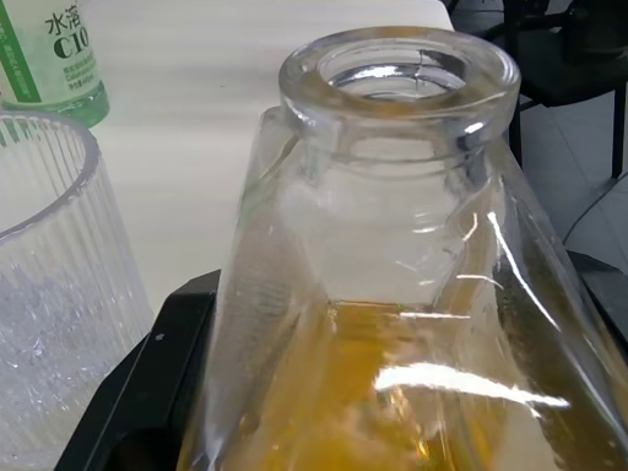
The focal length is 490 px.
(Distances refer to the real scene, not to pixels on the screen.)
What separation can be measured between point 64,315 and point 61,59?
221 millimetres

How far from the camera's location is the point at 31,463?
0.16m

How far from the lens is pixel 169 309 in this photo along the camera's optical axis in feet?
0.22

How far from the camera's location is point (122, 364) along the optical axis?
6.2 centimetres

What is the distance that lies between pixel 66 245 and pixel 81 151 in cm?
3.2

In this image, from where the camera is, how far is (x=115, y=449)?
5.6cm

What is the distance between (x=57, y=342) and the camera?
13.3 centimetres

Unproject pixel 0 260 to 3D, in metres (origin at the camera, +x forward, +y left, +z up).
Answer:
(0.109, 0.069, -0.006)

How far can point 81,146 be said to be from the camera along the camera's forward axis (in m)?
0.14

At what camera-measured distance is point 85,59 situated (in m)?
0.31

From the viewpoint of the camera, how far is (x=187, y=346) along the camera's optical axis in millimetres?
63

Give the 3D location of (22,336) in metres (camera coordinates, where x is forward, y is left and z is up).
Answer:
(0.125, 0.073, -0.025)

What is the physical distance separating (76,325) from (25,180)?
0.05m

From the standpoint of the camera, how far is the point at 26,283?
11.7 cm

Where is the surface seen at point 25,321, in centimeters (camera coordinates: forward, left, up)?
(12.2, 7.1, -2.1)
